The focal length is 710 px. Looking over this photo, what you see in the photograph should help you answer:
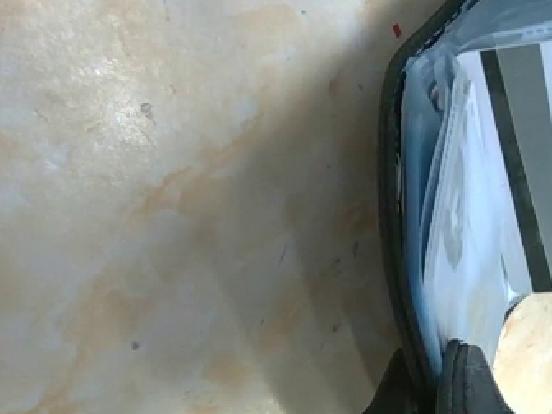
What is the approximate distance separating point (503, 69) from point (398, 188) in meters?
0.036

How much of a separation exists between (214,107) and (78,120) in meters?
0.025

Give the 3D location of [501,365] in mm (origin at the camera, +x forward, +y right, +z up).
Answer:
(221, 74, -52)

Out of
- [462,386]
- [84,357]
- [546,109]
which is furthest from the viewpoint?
[546,109]

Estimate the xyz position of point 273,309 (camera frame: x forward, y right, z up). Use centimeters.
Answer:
(16.0, 0.0, -2.3)

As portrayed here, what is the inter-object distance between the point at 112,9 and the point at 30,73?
0.055 feet

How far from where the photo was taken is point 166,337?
146 millimetres

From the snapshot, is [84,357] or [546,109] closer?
[84,357]

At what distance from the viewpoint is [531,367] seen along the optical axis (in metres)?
0.233

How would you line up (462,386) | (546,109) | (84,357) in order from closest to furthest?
(462,386) < (84,357) < (546,109)

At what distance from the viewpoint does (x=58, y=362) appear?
0.134 m

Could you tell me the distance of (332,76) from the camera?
15.6cm

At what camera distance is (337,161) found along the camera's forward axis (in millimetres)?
162

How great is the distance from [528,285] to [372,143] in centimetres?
5.9

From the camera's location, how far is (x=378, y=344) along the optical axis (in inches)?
7.21

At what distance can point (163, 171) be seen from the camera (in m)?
0.138

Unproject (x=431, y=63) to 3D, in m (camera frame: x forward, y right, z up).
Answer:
(0.152, 0.033, 0.031)

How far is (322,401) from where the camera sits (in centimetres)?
17.5

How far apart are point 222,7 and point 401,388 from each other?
0.076m

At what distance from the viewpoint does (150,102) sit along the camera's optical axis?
0.441 ft

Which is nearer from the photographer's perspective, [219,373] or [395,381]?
[395,381]

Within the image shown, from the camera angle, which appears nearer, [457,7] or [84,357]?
[84,357]

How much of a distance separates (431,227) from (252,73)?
4.6 centimetres
